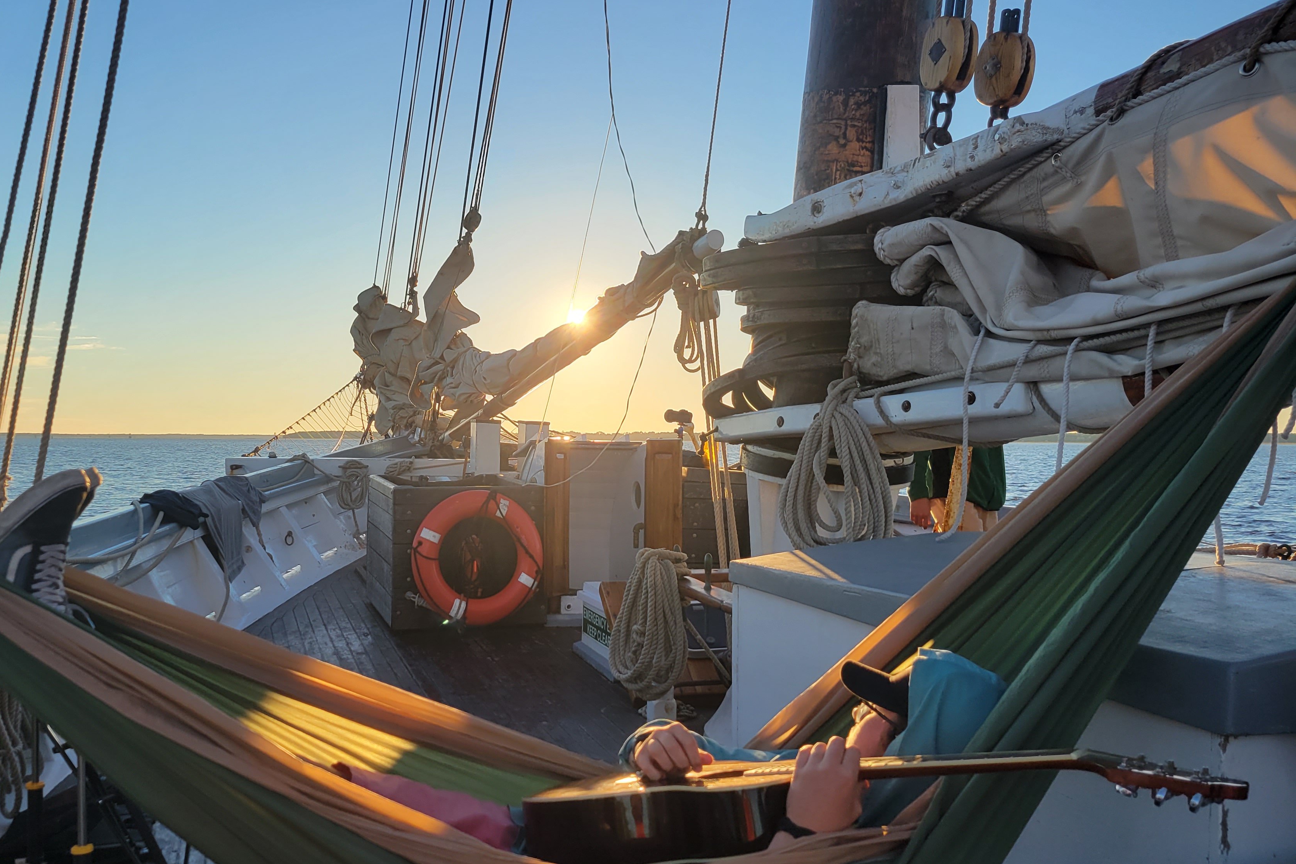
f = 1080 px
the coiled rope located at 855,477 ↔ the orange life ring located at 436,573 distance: 8.3 ft
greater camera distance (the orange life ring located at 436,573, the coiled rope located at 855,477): The orange life ring
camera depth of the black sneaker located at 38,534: 6.3 ft
